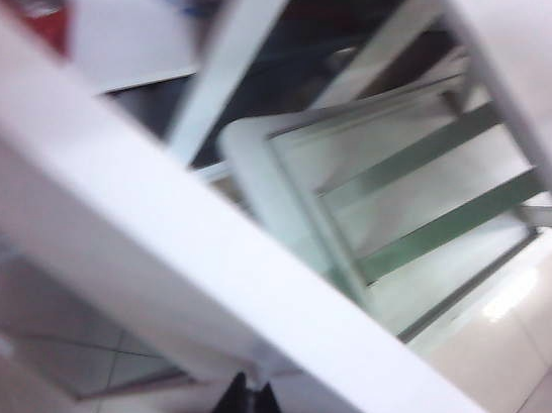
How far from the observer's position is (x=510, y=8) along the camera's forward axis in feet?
1.312

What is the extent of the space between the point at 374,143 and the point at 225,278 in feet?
2.530

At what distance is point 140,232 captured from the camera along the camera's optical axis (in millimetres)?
82

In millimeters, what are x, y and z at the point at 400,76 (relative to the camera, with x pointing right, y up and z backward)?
(286, 299, -1043)

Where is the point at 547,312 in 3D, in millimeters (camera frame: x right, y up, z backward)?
(924, -362, -1536)

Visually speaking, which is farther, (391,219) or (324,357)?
(391,219)

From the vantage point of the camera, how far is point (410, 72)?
1.054 metres

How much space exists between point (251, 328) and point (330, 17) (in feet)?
2.095

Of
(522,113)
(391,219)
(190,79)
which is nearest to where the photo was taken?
(522,113)

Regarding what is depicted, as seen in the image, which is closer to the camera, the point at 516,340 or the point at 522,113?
the point at 522,113

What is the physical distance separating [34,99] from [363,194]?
647 millimetres

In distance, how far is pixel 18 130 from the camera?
80mm

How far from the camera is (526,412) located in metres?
1.353

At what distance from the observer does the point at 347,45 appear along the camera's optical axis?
2.463 ft

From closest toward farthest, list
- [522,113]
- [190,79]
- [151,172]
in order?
[151,172] → [522,113] → [190,79]

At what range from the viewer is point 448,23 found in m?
0.378

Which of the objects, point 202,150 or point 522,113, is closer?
point 522,113

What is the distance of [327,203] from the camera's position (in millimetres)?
722

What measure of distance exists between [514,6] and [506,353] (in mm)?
1280

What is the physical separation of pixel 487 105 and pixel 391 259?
0.264 meters

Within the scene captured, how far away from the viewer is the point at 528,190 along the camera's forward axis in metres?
0.640

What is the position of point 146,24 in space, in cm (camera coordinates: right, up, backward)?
(-16.2, 22.8, -58.4)

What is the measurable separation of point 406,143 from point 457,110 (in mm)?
168
